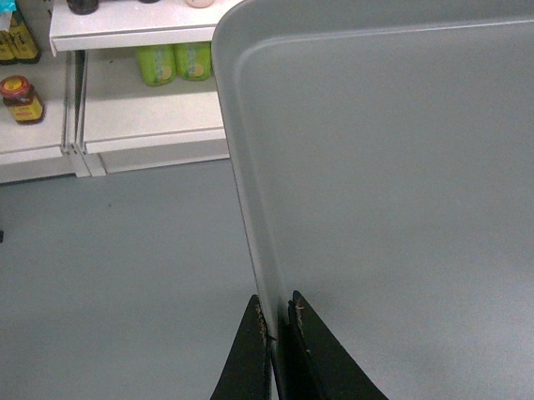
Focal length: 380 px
Of the two, the tray and the white shelf board seen at (130, 115), which is closest to the camera?
The tray

The red-lidded jar seen at (22, 100): how wide? [cm] A rough figure will do. Don't use digits.
Eight centimetres

